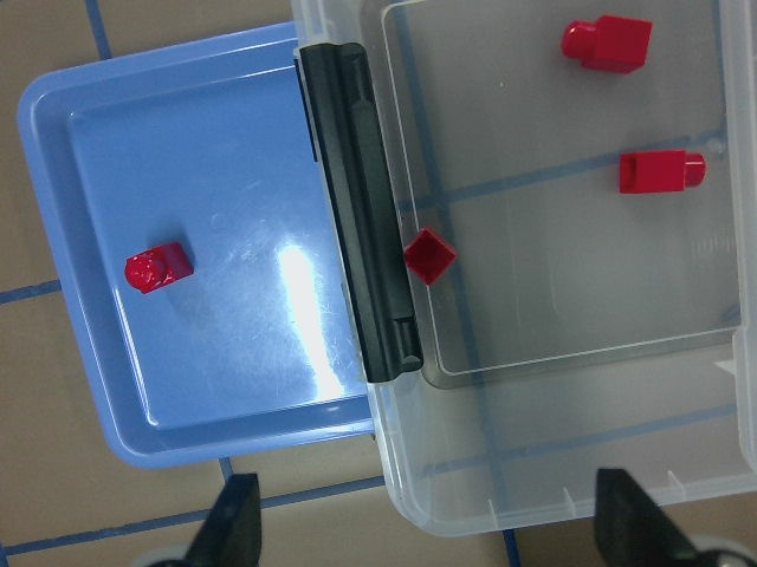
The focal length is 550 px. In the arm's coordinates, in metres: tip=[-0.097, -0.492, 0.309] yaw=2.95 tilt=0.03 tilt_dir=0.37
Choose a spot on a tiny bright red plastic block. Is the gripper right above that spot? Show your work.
Tiny bright red plastic block: at (429, 254)
Where the gripper would land: (412, 359)
Offset right in the image ≈ 0.016 m
Offset up in the image ≈ 0.048 m
Image right, in the arm's axes = (cos(yaw), sin(yaw)) = (cos(2.95), sin(2.95)) = (-0.982, 0.190)
Image up, in the arm's axes = (-sin(yaw), cos(yaw)) = (-0.190, -0.982)
Move = offset right × image right + offset up × image up = 0.016 × (-0.982, 0.190) + 0.048 × (-0.190, -0.982) = (-0.025, -0.044) m
Goal = tip + move = (-0.097, -0.492) + (-0.025, -0.044) = (-0.122, -0.536) m
Length of the move = √((-0.025)² + (-0.044)²) = 0.051 m
Lined up (within 0.02 m)? 0.051 ≥ 0.02, so no
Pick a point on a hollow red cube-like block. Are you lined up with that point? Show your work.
Hollow red cube-like block: at (610, 44)
Where the gripper would land: (412, 359)
Offset right in the image ≈ 0.149 m
Offset up in the image ≈ 0.197 m
Image right, in the arm's axes = (cos(yaw), sin(yaw)) = (cos(2.95), sin(2.95)) = (-0.982, 0.190)
Image up, in the arm's axes = (-sin(yaw), cos(yaw)) = (-0.190, -0.982)
Move = offset right × image right + offset up × image up = 0.149 × (-0.982, 0.190) + 0.197 × (-0.190, -0.982) = (-0.184, -0.165) m
Goal = tip + move = (-0.097, -0.492) + (-0.184, -0.165) = (-0.281, -0.657) m
Length of the move = √((-0.184)² + (-0.165)²) = 0.247 m
Lined up (within 0.02 m)? 0.247 ≥ 0.02, so no
